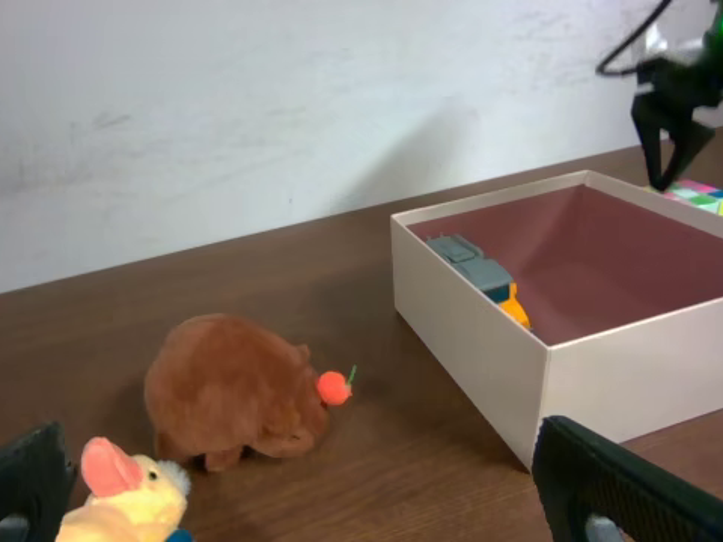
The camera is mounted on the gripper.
Question: Is the yellow plush at x=133, y=509 farther than 9.3 centimetres from the gripper's fingertips by straight-line distance?
Answer: yep

Question: Can you tell me which way the gripper should slide sideways to line up with the brown plush at x=234, y=399?
Answer: left

Question: Toward the yellow plush at x=133, y=509, does the brown plush at x=234, y=399 need to move up or down in the image?
Answer: down

Question: After a forward step of 10 centimetres, would the gripper's fingertips sit beyond the brown plush at x=234, y=399?
Answer: nope

